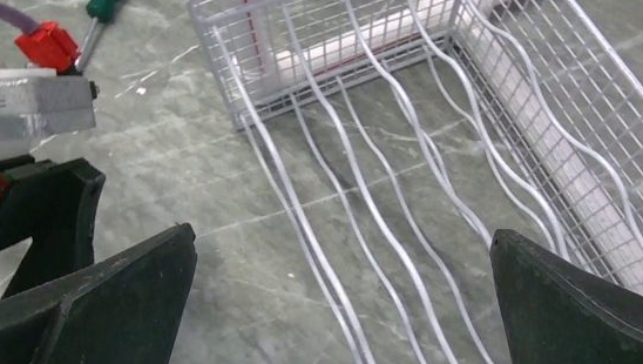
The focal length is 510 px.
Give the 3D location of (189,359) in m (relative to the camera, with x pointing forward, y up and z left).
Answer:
(0.351, -0.120, 0.088)

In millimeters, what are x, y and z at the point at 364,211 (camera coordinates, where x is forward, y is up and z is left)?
(389, -23, -33)

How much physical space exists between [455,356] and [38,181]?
0.903 feet

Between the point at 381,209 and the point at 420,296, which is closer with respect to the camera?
the point at 420,296

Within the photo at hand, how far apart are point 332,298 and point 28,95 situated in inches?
9.00

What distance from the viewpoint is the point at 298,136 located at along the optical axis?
0.42 meters

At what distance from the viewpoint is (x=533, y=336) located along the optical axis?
0.11 meters

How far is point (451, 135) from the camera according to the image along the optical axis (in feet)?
1.36

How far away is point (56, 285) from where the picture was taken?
103 millimetres

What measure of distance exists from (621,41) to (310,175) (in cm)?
31.7

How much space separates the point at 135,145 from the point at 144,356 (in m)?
0.32

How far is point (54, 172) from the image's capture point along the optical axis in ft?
0.89

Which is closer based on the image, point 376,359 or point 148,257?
point 148,257

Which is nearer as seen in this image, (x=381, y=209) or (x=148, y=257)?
(x=148, y=257)

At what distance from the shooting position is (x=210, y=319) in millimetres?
361

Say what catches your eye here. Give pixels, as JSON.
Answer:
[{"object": "white wire rack", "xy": [440, 73]}]

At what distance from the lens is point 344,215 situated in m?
0.39

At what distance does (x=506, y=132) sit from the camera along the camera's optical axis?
410mm
